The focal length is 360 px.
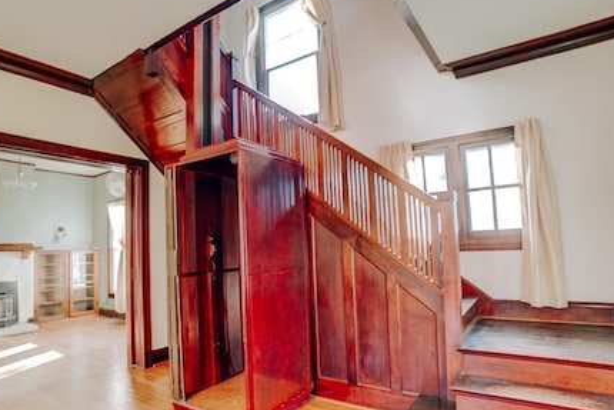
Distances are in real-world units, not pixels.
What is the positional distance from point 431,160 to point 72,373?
4.68 metres

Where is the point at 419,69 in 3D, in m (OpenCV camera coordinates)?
(1.24, -1.54, 4.27)

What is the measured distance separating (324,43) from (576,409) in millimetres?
4508

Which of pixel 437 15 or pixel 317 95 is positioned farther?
pixel 317 95

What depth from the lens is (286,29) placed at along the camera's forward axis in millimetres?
5721

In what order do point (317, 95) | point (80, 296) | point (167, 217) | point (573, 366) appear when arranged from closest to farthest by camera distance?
point (573, 366), point (167, 217), point (317, 95), point (80, 296)

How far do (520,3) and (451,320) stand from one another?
8.10ft

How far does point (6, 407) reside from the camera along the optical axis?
2.83 m

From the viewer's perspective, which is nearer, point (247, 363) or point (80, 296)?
point (247, 363)

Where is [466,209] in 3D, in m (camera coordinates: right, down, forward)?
(1.68, 0.05, 4.03)

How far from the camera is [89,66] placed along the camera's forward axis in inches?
131

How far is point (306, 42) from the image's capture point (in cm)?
541

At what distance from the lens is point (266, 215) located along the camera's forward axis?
2742 mm

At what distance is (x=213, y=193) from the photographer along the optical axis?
11.3ft

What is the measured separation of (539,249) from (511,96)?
4.97ft

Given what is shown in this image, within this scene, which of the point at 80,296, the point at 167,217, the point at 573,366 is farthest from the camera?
the point at 80,296

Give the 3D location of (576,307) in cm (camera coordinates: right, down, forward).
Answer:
(237, 92, 341)

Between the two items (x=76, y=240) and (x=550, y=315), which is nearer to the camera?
(x=550, y=315)

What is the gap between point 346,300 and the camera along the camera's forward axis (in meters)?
3.05

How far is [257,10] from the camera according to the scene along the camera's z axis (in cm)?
587

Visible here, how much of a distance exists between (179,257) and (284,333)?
1090 millimetres

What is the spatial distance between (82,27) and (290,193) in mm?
2123

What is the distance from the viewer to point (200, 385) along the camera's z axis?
3109mm
